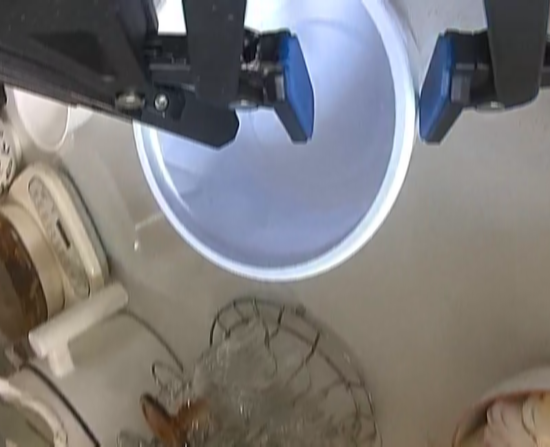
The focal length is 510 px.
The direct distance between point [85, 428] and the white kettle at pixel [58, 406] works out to 3 cm.
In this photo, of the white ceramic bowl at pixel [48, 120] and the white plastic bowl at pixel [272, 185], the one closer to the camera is the white plastic bowl.
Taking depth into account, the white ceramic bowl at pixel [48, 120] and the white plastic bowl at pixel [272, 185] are 37 cm apart.
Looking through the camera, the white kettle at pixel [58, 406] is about 44 cm away.
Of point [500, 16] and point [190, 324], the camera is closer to point [500, 16].
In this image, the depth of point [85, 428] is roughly 44 cm.
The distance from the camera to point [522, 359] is 29 cm.
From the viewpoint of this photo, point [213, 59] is 9 cm away.
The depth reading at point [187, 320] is 49 cm.
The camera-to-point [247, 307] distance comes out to 42 cm.
